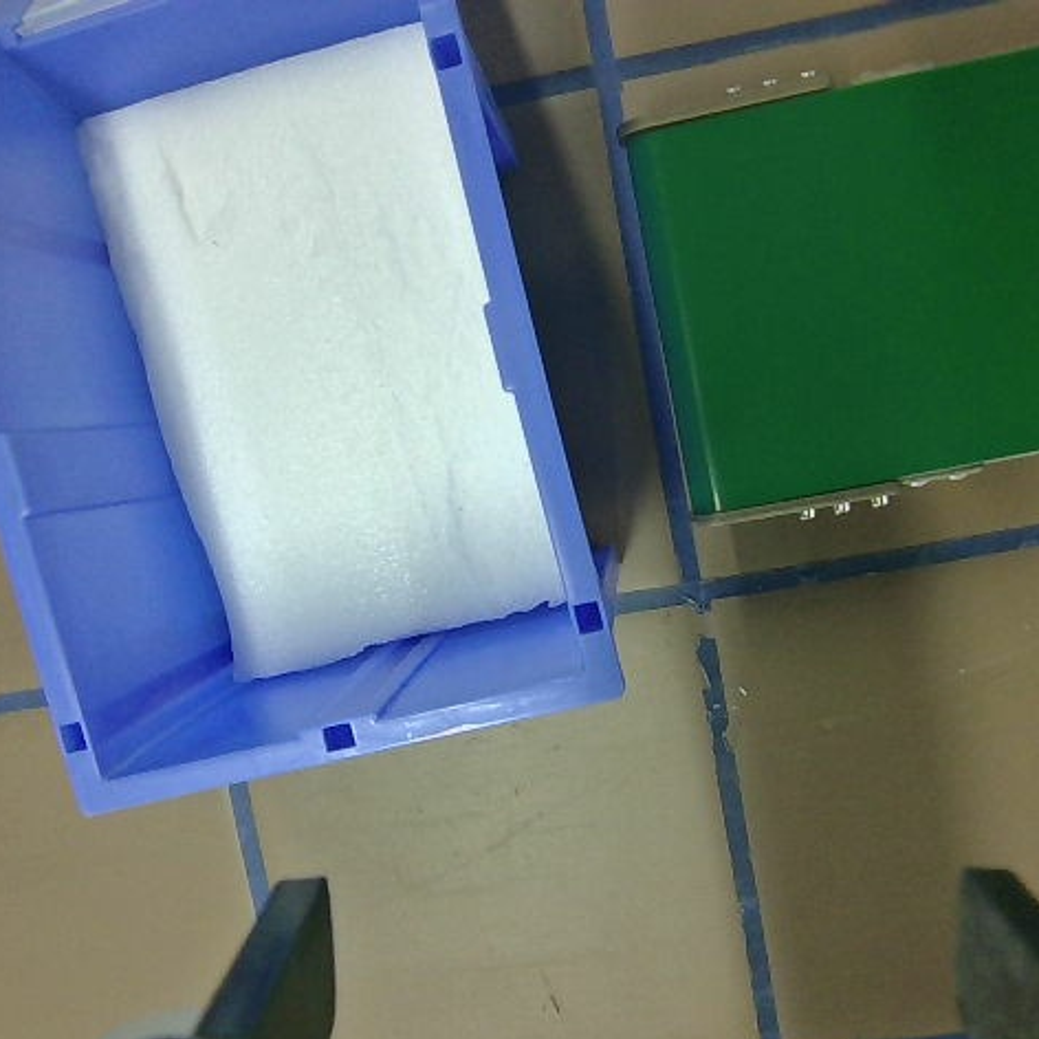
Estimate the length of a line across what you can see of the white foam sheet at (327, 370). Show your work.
True span ≈ 25.3 cm
Edge pixels: (247, 71), (400, 637)
Span in pixels = √((400 - 247)² + (637 - 71)²) = 586 px
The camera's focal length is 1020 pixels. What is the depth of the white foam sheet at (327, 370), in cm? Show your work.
Depth = focal length × true span / span in pixels = 1020 × 25.3 / 586 = 44.0 cm
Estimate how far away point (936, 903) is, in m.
0.486
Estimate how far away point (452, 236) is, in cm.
43.8
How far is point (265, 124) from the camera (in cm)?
43.8
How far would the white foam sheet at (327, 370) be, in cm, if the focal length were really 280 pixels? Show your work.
Depth = focal length × true span / span in pixels = 280 × 25.3 / 586 = 12.1 cm
